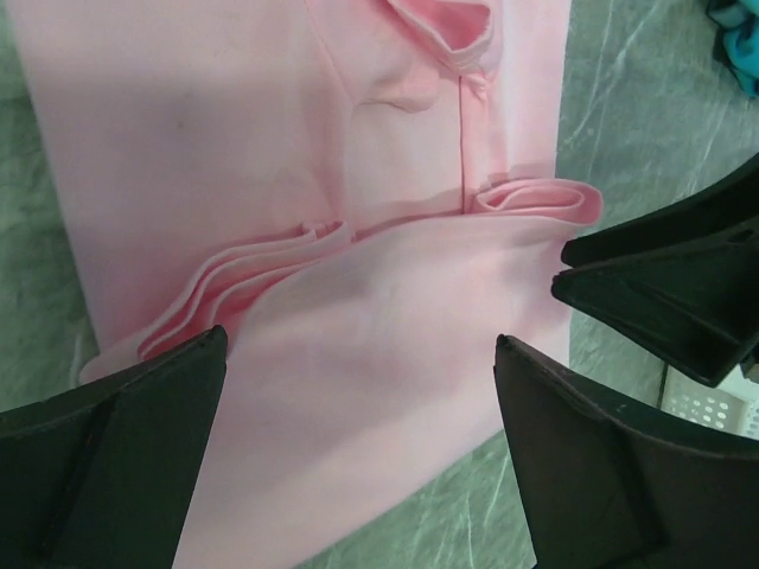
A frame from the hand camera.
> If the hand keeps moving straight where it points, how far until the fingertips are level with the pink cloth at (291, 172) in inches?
2.8
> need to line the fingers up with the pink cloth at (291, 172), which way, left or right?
left
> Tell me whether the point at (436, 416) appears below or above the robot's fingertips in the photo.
below
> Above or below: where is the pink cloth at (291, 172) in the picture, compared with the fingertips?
above
